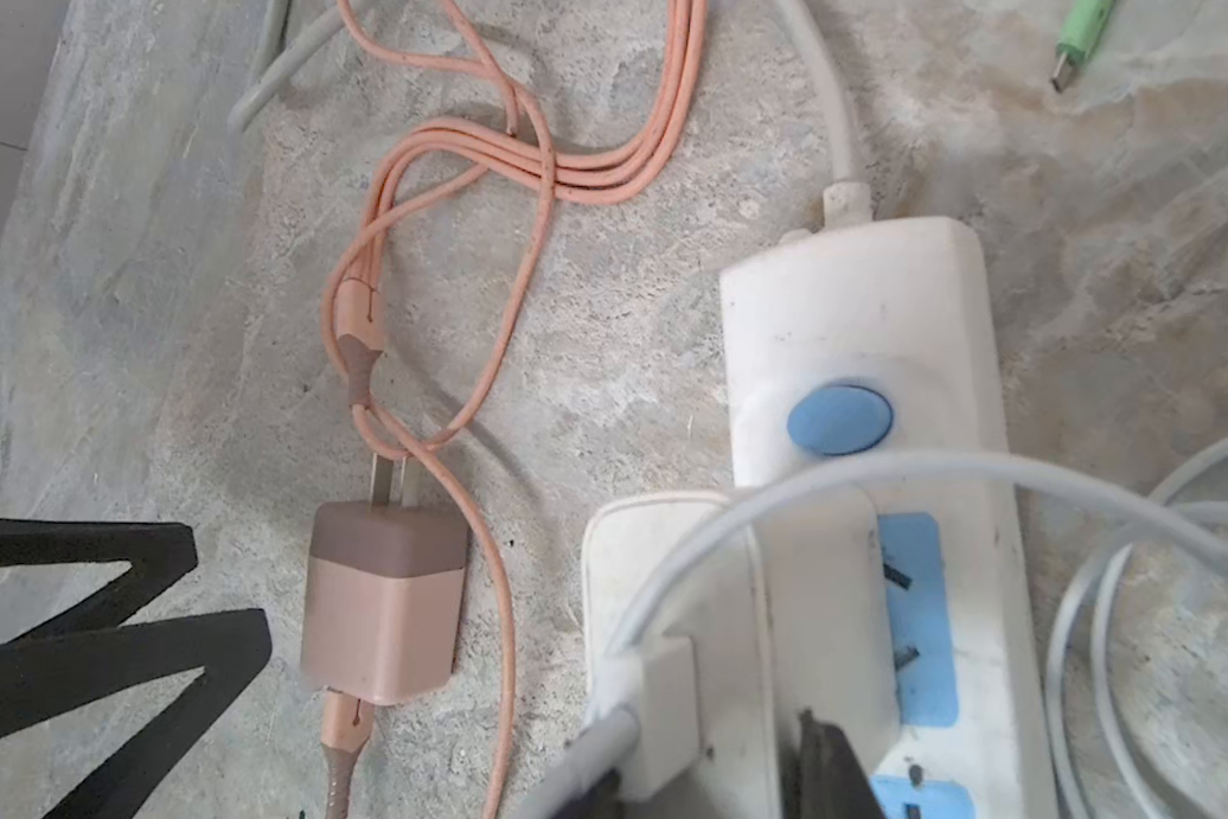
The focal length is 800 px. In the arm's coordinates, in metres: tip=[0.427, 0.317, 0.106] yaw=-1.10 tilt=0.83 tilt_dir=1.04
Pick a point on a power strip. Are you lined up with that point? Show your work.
Power strip: pixel (861, 350)
Where the gripper would land, going straight down: (703, 777)
Error right in the image: about 0.001 m
Error up in the image: about 0.055 m
Image right, in the arm's axes = (cos(yaw), sin(yaw)) = (cos(-1.10), sin(-1.10)) = (0.454, -0.891)
Image up, in the arm's axes = (-sin(yaw), cos(yaw)) = (0.891, 0.454)
Move = error right * image right + error up * image up = 0.001 * (0.454, -0.891) + 0.055 * (0.891, 0.454) = (0.049, 0.024) m
New position = tip + move = (0.427, 0.317) + (0.049, 0.024) = (0.476, 0.341) m
Length of the move = sqrt(0.049^2 + 0.024^2) = 0.055 m
Lined up (within 0.02 m)? 0.055 >= 0.02, so no
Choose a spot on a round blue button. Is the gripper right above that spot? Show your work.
Round blue button: pixel (837, 424)
Where the gripper would land, going straight down: (703, 777)
Error right in the image: about -0.003 m
Error up in the image: about 0.042 m
Image right, in the arm's axes = (cos(yaw), sin(yaw)) = (cos(-1.10), sin(-1.10)) = (0.454, -0.891)
Image up, in the arm's axes = (-sin(yaw), cos(yaw)) = (0.891, 0.454)
Move = error right * image right + error up * image up = -0.003 * (0.454, -0.891) + 0.042 * (0.891, 0.454) = (0.036, 0.022) m
New position = tip + move = (0.427, 0.317) + (0.036, 0.022) = (0.463, 0.339) m
Length of the move = sqrt(0.036^2 + 0.022^2) = 0.042 m
Lined up (within 0.02 m)? 0.042 >= 0.02, so no
